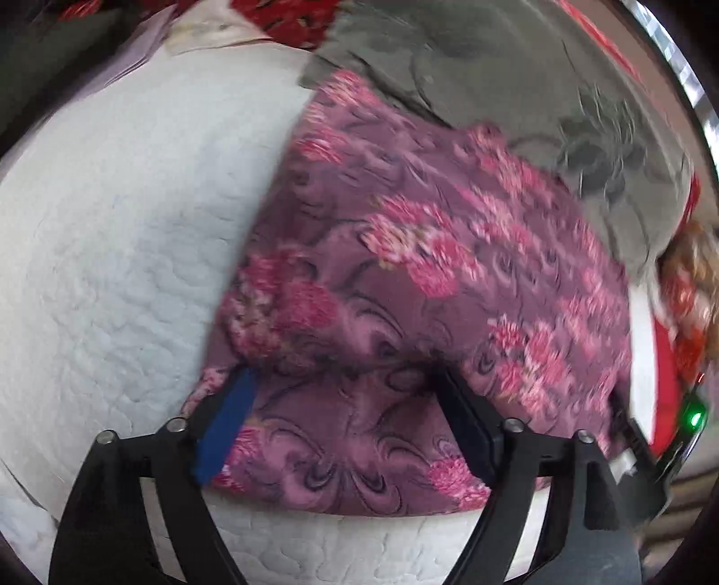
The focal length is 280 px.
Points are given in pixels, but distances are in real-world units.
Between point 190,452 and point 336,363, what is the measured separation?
0.07 m

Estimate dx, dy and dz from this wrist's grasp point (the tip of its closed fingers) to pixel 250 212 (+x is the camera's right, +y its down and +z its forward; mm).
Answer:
(-54, -81, 12)

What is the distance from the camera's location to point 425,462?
105mm

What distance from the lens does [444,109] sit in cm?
21.3

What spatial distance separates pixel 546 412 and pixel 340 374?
13.6 cm

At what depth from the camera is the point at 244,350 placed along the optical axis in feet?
0.35

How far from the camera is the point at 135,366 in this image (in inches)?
3.60

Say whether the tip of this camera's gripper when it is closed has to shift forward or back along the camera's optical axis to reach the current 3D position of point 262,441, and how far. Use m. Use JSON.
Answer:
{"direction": "back", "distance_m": 0.036}

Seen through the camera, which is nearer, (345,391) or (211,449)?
(211,449)

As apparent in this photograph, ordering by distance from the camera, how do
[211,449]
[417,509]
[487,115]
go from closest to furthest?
[211,449] → [417,509] → [487,115]

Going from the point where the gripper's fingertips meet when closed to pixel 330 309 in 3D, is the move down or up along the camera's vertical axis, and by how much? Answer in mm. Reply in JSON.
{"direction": "up", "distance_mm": 30}

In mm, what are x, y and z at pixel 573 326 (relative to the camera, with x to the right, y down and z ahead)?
(183, 24, 171)

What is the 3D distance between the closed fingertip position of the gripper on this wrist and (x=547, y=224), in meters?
0.22

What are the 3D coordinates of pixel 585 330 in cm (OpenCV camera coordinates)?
(20.7, 3.0, 17.7)

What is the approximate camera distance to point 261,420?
0.321ft

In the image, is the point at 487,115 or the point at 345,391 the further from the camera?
the point at 487,115

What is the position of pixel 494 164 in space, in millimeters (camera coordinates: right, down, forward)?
(121, -109, 190)

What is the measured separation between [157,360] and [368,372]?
92 millimetres

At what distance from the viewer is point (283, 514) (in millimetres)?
91

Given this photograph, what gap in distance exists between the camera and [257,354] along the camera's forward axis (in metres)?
0.11

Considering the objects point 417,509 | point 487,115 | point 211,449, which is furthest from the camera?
point 487,115

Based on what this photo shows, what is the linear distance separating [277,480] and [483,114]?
31.9 centimetres

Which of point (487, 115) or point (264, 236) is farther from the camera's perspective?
point (487, 115)

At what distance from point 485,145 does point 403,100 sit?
0.09 metres

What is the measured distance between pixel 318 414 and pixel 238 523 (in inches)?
2.58

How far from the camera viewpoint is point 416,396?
4.52 inches

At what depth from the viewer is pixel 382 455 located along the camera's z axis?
10.2 centimetres
